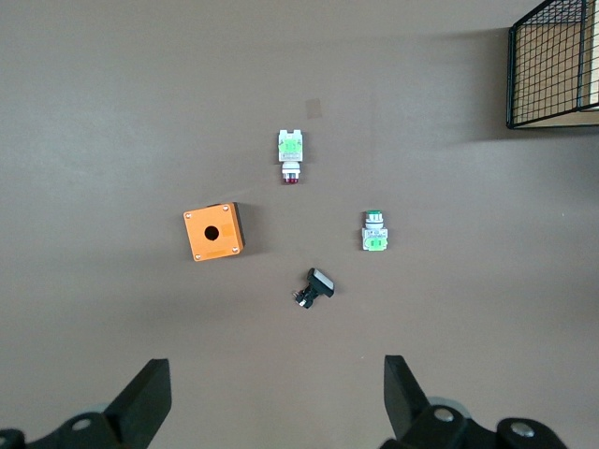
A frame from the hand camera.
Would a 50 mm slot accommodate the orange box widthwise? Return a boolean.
False
